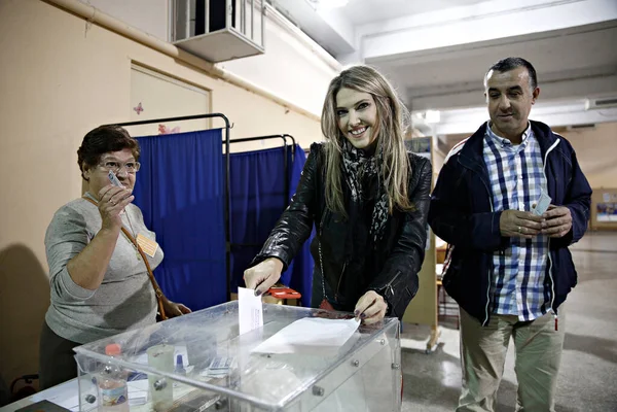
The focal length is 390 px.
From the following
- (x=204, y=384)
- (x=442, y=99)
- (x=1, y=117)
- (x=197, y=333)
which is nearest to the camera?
(x=204, y=384)

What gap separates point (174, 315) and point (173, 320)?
0.80 m

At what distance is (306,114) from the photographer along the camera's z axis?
5254mm

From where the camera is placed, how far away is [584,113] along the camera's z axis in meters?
9.74

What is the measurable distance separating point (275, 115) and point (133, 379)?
13.1 ft

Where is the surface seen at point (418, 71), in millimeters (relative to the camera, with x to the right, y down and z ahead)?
(1975, -2420, 6988)

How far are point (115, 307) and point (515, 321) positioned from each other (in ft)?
5.10

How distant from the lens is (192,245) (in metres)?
2.33

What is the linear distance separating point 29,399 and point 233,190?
212 centimetres

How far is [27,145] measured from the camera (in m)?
2.08

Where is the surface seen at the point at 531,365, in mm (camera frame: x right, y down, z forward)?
(897, 640, 1562)

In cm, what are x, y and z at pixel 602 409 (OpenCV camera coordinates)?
(187, 130, 247)

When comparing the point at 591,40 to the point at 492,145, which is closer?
the point at 492,145

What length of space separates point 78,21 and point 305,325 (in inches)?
96.2

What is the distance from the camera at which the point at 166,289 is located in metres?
2.45

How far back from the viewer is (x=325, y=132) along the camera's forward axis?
4.41 feet

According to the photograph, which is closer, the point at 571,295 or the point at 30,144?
the point at 30,144

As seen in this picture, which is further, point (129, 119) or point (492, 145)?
point (129, 119)

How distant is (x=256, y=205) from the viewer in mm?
2934

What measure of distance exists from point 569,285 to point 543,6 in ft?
14.0

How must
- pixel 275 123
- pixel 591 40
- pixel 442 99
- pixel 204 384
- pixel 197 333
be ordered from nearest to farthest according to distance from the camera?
pixel 204 384 → pixel 197 333 → pixel 275 123 → pixel 591 40 → pixel 442 99

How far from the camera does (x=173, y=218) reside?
2.42m

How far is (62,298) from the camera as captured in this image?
4.36 ft
